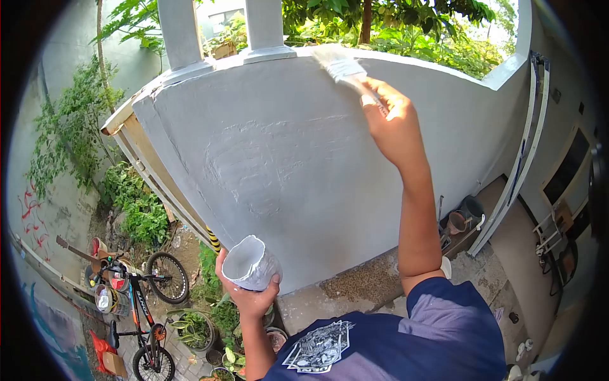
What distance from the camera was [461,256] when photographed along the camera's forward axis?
147.0 centimetres

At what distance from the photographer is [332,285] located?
1.432 meters

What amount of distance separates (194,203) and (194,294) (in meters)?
1.497

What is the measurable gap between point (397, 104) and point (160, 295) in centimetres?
176.1

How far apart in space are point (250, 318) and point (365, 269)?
1404 mm

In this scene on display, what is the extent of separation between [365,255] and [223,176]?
4.527 feet

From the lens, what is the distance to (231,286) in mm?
308

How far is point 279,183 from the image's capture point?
0.507 metres

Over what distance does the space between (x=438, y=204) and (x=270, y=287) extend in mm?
1331

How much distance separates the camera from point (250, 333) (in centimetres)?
31.6

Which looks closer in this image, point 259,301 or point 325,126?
point 259,301

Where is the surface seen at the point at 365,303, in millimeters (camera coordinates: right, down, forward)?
(474, 882, 1333)

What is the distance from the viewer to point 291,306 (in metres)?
1.327

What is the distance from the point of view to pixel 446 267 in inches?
54.70

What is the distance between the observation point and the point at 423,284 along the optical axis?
25.7 cm

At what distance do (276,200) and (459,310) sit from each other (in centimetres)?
50.0

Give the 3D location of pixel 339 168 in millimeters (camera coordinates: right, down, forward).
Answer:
(98, -73, 563)

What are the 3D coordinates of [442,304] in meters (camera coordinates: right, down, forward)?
(0.193, 0.157, 0.192)

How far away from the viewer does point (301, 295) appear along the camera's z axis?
138.3 centimetres
